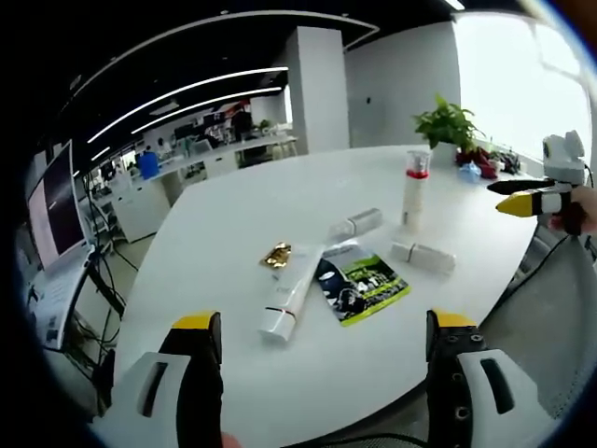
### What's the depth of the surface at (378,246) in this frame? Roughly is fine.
364 mm

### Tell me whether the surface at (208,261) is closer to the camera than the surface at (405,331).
no

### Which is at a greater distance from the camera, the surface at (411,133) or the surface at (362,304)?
the surface at (411,133)

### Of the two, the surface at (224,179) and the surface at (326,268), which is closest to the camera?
the surface at (326,268)

